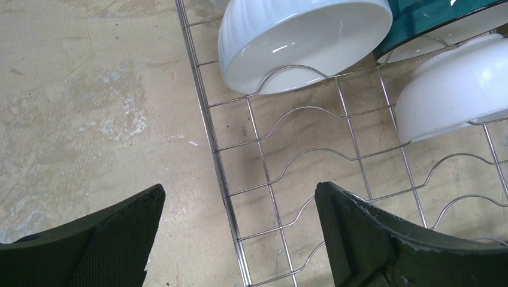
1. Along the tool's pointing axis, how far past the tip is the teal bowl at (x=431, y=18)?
9.1 cm.
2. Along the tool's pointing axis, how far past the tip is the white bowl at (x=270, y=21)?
7.0 cm.
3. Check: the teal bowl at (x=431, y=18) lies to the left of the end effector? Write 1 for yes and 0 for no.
0
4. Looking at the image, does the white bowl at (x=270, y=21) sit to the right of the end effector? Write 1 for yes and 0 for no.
1
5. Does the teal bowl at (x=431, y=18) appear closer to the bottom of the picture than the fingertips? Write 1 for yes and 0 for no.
0.
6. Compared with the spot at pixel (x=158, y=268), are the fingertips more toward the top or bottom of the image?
Top.
